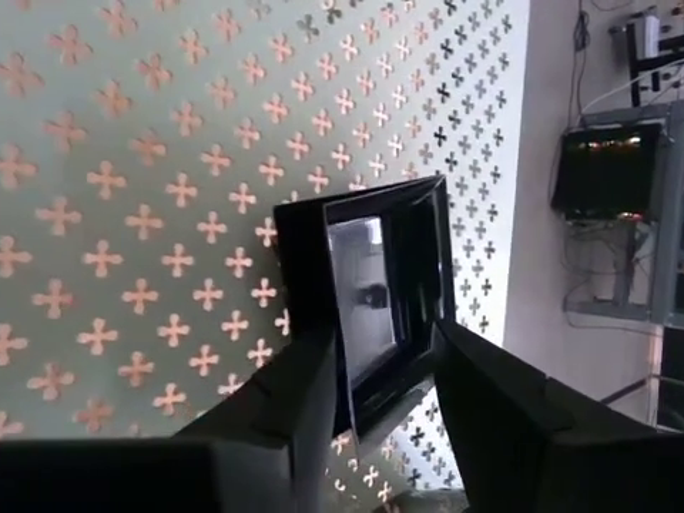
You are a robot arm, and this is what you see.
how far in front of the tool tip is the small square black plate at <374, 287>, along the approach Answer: Approx. 1.5in
